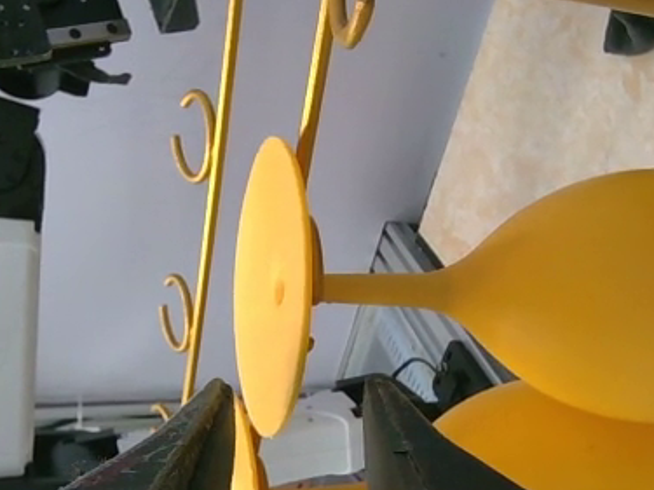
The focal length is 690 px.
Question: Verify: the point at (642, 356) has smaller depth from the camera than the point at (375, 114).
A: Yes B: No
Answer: A

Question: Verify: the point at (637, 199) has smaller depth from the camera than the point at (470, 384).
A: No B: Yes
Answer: B

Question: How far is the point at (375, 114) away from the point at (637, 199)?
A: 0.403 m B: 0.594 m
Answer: B

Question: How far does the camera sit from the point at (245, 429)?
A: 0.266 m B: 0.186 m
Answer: B

